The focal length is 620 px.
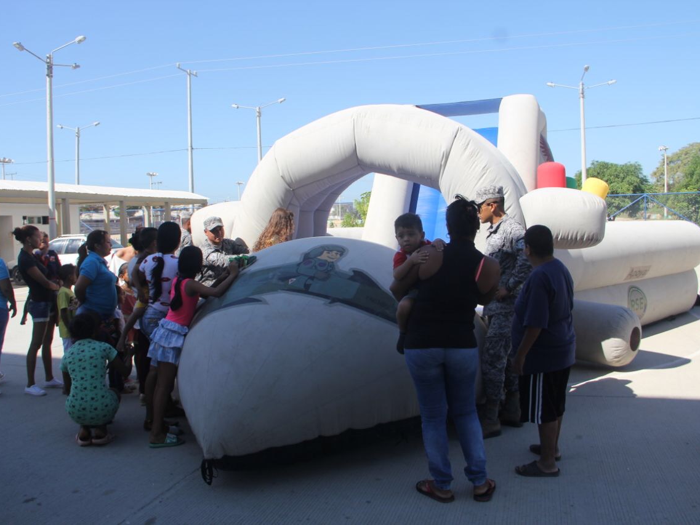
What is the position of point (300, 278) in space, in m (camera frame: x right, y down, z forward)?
(-0.33, 0.11, 4.16)

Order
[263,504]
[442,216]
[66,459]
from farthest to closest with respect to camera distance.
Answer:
[442,216] > [66,459] > [263,504]

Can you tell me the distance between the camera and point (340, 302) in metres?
3.99

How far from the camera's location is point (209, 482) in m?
3.60

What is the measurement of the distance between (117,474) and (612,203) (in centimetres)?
2926

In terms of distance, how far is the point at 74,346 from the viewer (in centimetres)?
465

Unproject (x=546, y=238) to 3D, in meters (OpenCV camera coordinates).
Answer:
(1.17, -0.14, 3.67)

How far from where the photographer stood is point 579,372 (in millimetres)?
6327

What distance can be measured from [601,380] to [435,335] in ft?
11.1

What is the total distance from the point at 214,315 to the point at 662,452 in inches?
121

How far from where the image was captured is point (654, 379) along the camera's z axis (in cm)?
590

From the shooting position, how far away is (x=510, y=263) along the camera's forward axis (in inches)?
180

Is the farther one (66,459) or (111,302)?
(111,302)

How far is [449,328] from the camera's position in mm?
3280

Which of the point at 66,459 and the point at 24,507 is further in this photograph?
the point at 66,459

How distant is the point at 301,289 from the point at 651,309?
6.56m

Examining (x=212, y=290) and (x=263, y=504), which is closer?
(x=263, y=504)

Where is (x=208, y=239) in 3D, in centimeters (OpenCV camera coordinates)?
(-121, -20, 534)

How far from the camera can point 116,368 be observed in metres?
4.70

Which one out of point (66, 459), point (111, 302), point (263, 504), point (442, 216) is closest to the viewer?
point (263, 504)

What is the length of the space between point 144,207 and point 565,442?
2898cm

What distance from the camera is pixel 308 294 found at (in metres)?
4.02

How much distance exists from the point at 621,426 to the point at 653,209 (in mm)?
26871
